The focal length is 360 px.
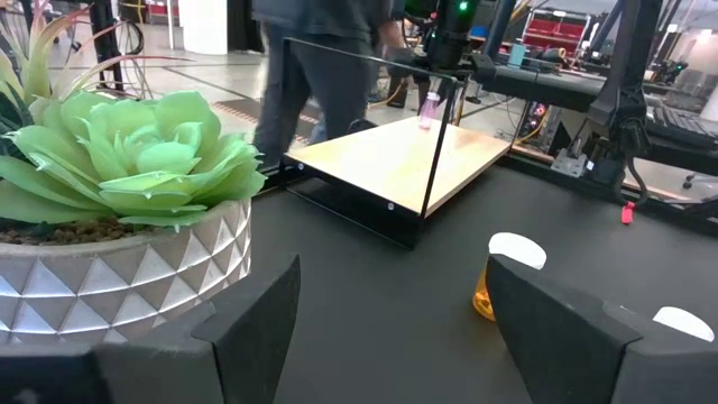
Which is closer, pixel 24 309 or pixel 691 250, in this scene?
pixel 24 309

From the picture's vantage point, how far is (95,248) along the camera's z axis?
0.402 feet

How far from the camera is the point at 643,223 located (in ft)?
1.60

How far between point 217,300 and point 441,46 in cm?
58.1

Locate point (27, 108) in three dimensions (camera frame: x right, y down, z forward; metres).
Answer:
(-0.130, -0.038, 0.140)

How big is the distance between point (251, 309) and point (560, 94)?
0.94m

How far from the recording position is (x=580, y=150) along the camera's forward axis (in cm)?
66.3

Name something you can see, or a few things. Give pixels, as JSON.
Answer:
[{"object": "thin black post", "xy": [434, 162]}]

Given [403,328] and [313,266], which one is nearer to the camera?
[403,328]

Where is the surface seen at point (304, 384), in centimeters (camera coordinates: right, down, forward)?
(-3.5, 10.8, 21.9)

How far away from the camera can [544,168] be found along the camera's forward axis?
0.61m

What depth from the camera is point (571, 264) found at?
0.40m

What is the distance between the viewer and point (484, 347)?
0.25m

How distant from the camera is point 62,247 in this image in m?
0.12

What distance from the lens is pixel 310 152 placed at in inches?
17.88

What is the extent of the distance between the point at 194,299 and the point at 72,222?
5.3 cm

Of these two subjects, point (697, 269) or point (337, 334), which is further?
point (697, 269)

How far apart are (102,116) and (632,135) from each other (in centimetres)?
64.6
